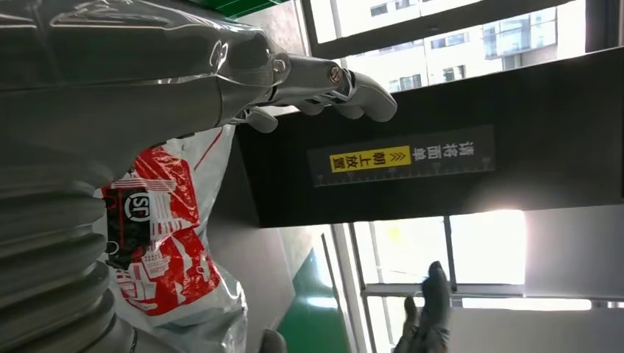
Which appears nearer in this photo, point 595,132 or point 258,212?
point 595,132

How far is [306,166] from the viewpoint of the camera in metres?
0.424

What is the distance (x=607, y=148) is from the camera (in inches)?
12.78

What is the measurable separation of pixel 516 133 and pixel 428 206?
0.412 feet

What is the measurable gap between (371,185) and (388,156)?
4.4cm

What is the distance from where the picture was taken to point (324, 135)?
0.404m

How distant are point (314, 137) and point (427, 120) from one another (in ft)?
0.454

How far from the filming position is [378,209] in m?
0.412

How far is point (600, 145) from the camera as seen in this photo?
1.068 ft

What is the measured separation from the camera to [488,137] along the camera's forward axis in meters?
0.352

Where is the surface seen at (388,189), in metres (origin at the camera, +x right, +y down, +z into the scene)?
(0.096, 0.019, 0.400)

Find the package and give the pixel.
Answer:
[166,246]

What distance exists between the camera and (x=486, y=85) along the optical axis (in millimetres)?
339

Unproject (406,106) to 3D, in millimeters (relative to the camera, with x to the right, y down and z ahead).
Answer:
(109, -79, 367)

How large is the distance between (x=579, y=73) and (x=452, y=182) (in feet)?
0.534

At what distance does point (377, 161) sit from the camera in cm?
39.4
